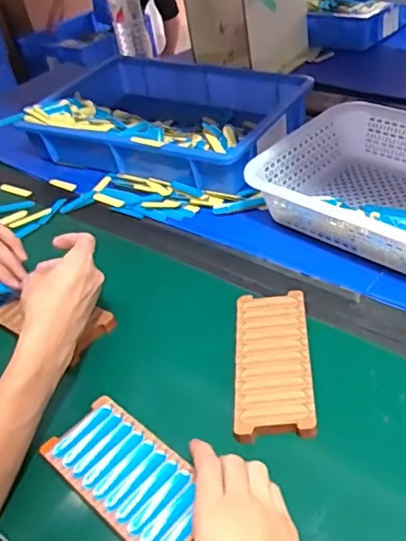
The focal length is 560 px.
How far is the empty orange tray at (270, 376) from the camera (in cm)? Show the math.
Opposite edges: (264, 297), (275, 434)
Physical size ~ 14.1 cm
Apparent size = sqrt((275 - 264)**2 + (434 - 297)**2) = 137 px
Distance = focal length * physical size / apparent size = 560 * 14.1 / 137 = 57.6 cm
